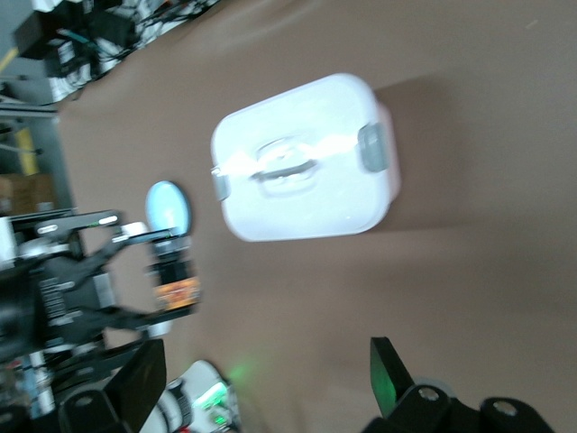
Q1. what is distance of the spot at x=538, y=142 to the camera
A1. roughly 50.5 centimetres

Q2. I'd like the distance from the camera to the spot at x=419, y=332.
A2. roughly 66.4 centimetres

Q3. Say the depth of the spot at x=96, y=410.
A3. roughly 9.9 centimetres

Q4. In three-dimensional space, how far apart are the spot at x=419, y=332 and the spot at x=96, y=410?
A4. roughly 66.1 centimetres

